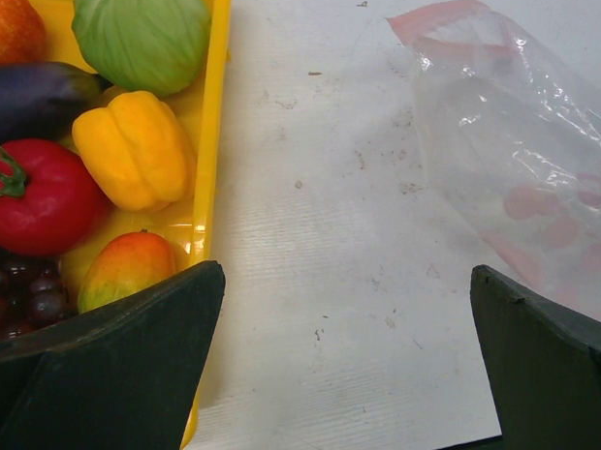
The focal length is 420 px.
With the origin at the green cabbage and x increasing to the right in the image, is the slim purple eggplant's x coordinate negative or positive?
negative
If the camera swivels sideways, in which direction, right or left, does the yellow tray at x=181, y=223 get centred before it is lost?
left
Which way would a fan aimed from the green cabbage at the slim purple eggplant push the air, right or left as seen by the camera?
left
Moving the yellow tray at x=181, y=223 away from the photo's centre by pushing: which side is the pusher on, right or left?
right
